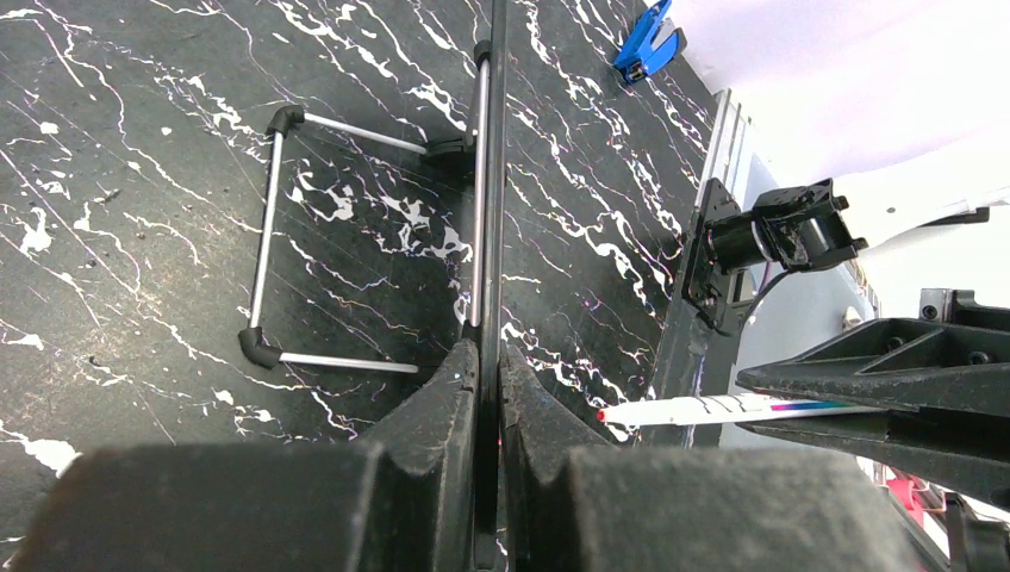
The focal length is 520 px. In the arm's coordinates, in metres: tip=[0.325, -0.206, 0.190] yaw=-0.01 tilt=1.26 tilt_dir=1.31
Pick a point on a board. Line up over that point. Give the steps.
Board: pixel (491, 179)
Where the gripper would land: (288, 397)
Gap right in the picture ≈ -0.006 m (measured parallel to the ground, though from here the point appears right of the landing spot)
Gap up in the picture ≈ 0.049 m
Picture right, in the arm's axes = (cos(yaw), sin(yaw)) = (cos(-0.01), sin(-0.01)) = (1.000, -0.010)
Picture up, in the arm's axes = (-sin(yaw), cos(yaw)) = (0.010, 1.000)
Move = gap right × picture right + gap up × picture up = -0.006 × (1.000, -0.010) + 0.049 × (0.010, 1.000) = (-0.006, 0.049) m
New position = tip + move = (0.325, -0.206) + (-0.006, 0.049) = (0.319, -0.157) m
Distance to move = √((-0.006)² + 0.049²) = 0.049 m
Already lined up (within 0.02 m)? 0.049 ≥ 0.02, so no
